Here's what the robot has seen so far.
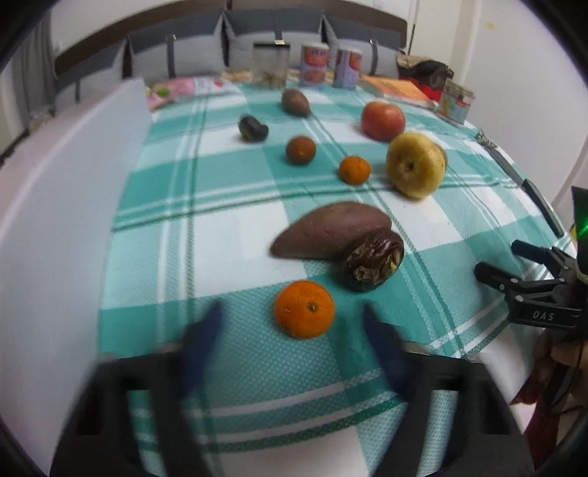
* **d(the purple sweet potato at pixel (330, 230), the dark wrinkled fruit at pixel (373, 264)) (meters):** 0.03
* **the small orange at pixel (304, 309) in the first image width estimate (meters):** 0.03
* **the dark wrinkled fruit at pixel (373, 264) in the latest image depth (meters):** 0.13
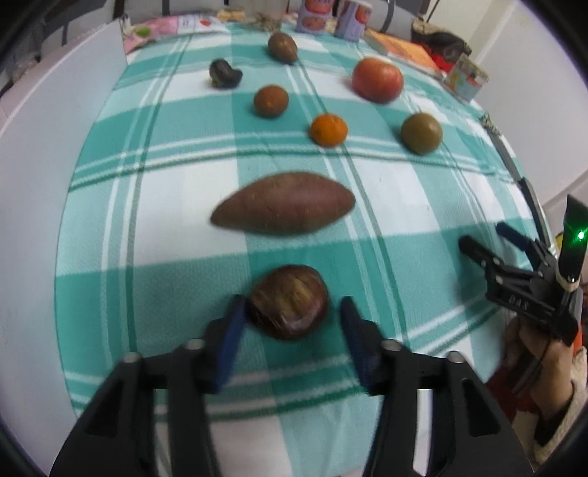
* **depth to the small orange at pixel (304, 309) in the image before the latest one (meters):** 0.11
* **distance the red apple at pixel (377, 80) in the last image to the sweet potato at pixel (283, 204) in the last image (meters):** 0.22
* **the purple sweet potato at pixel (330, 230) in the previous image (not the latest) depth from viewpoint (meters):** 0.14
